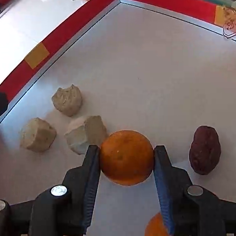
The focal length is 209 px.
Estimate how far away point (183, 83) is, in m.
0.155
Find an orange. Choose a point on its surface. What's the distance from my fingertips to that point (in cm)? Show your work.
Where the fingertips would meet: at (127, 154), depth ≈ 12.9 cm
Orange: at (127, 157), depth ≈ 10.8 cm
Ahead = object depth − fingertip depth = 10.8 − 12.9 = -2.1 cm
Right of the fingertips ≈ 0.0 cm
Down from the fingertips ≈ -0.5 cm
Distance = √(ahead² + right² + down²) = √((-2.1)² + 0.0² + (-0.5)²) = 2.2 cm
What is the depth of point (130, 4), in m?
0.223
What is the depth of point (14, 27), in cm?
228.1
